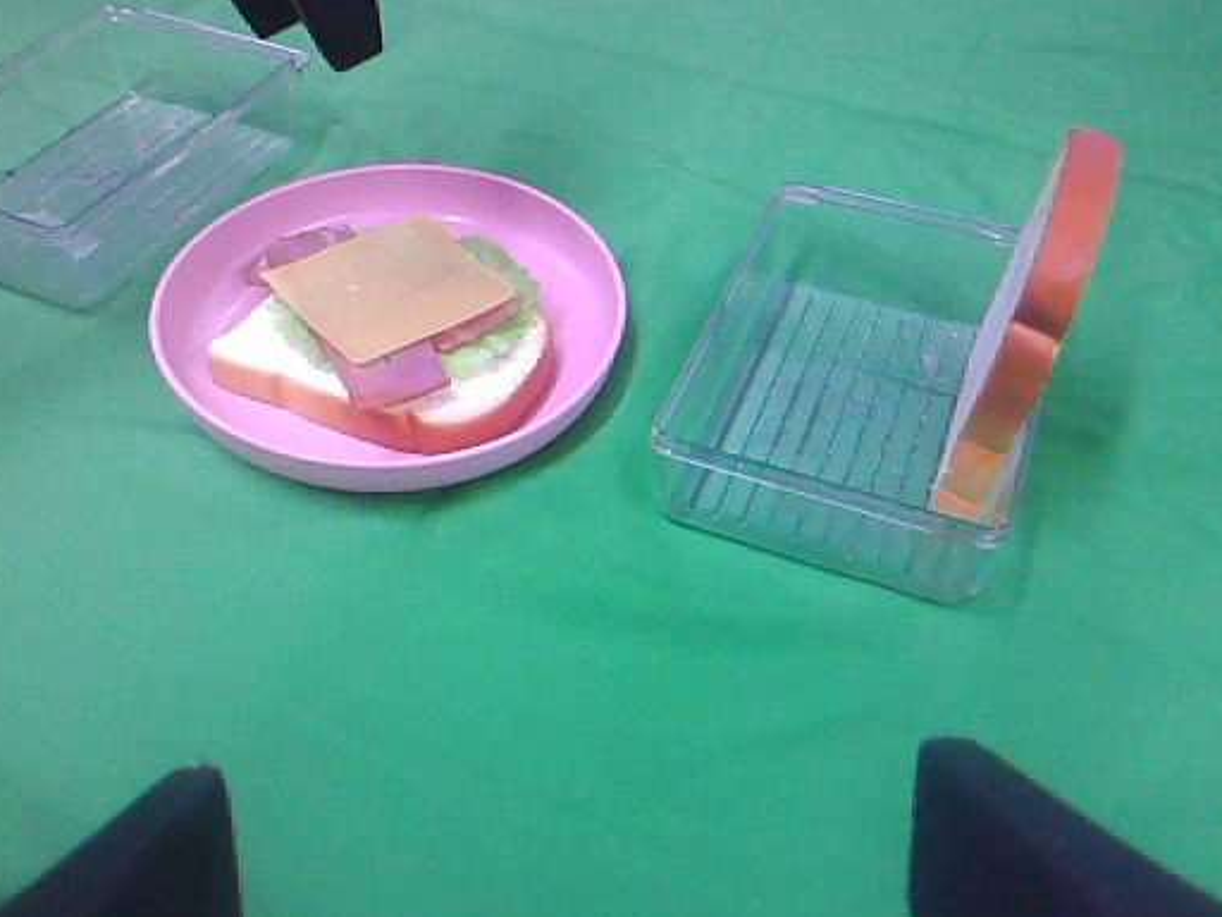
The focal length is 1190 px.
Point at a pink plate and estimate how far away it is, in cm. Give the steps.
Position in the image: (204, 294)
Endpoints: (151, 328), (621, 328)
Size in the image = 621 − 151 = 470 px
Physical size ≈ 20.1 cm
Depth = focal length × physical size ÷ size in the image = 1190 × 20.1 ÷ 470 = 50.9 cm
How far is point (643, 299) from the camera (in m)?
0.57
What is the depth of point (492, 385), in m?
0.49
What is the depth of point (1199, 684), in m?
0.42
